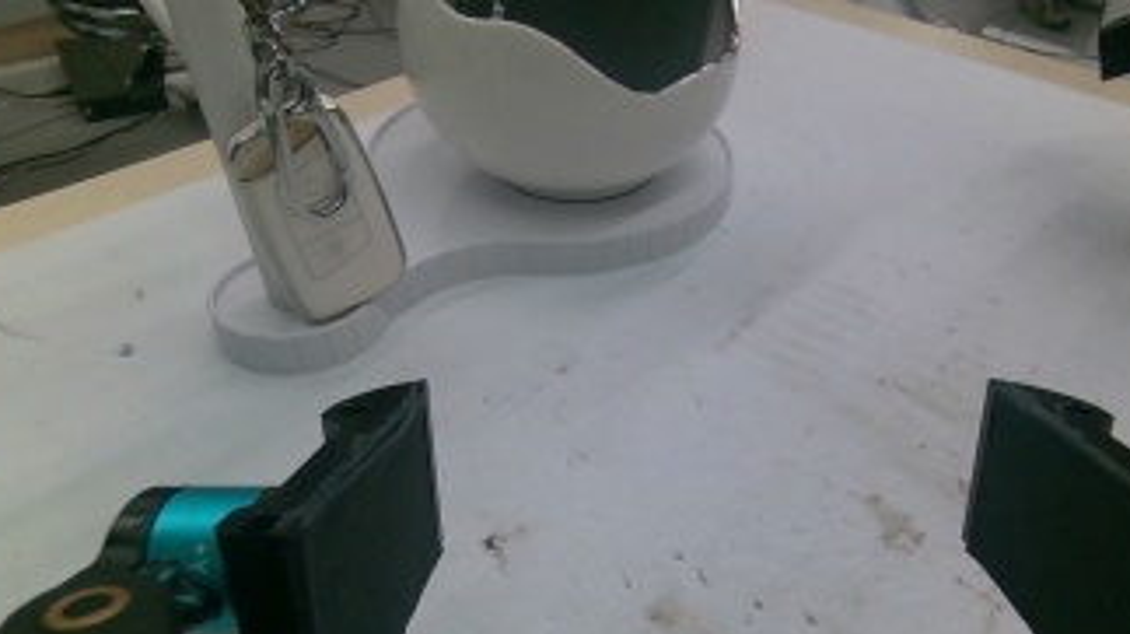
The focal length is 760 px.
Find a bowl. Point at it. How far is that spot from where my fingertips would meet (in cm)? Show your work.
Where the fingertips would meet: at (701, 471), depth ≈ 11.4 cm
Bowl: at (571, 92), depth ≈ 26.1 cm
Ahead = object depth - fingertip depth = 26.1 - 11.4 = 14.7 cm
Right of the fingertips ≈ -3.2 cm
Down from the fingertips ≈ -12.0 cm
Distance = sqrt(ahead^2 + right^2 + down^2) = sqrt(14.7^2 + (-3.2)^2 + (-12.0)^2) = 19.2 cm
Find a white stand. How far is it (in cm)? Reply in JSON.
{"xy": [481, 232], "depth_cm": 30.0}
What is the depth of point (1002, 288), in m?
0.32
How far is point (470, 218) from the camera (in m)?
0.31
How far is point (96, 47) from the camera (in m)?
1.92
